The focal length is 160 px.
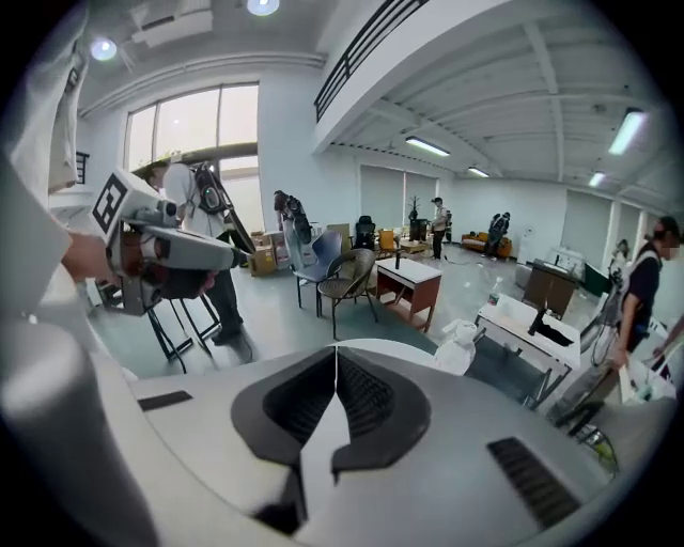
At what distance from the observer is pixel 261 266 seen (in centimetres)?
301.8

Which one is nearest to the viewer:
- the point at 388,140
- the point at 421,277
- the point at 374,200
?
the point at 421,277

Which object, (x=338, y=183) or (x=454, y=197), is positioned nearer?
(x=338, y=183)

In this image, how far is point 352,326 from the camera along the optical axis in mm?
1571

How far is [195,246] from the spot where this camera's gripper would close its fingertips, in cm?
15.3

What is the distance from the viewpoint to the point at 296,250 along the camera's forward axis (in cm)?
279.6

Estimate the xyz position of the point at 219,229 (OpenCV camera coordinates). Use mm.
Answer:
(-948, -323, 1091)

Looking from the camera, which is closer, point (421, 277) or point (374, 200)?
point (421, 277)

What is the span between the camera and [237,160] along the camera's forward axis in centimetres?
301.0

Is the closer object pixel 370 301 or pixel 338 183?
pixel 370 301

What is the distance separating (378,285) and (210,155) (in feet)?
14.719

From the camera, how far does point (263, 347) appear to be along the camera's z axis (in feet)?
4.357

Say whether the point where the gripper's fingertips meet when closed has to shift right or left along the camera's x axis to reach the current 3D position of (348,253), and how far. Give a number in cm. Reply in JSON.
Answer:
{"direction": "right", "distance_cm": 10.5}

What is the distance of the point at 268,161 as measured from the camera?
303.2cm

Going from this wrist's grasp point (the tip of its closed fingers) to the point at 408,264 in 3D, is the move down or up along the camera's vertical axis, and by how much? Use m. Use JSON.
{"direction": "up", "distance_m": 0.114}

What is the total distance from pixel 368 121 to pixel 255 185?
2.799m

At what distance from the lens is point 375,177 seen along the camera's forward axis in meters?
4.097

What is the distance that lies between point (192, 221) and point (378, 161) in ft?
14.771

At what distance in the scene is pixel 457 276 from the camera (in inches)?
121.27

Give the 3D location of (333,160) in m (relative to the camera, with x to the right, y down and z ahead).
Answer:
(-0.136, -2.671, 3.519)

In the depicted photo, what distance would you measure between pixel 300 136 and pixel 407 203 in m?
3.597

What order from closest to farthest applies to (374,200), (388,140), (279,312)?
(279,312)
(388,140)
(374,200)

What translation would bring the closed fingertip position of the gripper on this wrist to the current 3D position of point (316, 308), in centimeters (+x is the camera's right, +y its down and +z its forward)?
(-24.3, 37.0, 164.2)

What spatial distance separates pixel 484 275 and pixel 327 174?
443.0 cm

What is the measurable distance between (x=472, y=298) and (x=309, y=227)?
121.22 inches

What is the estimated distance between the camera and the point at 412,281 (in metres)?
1.378

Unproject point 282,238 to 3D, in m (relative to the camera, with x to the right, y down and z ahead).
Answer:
(-1.169, -0.643, 3.197)
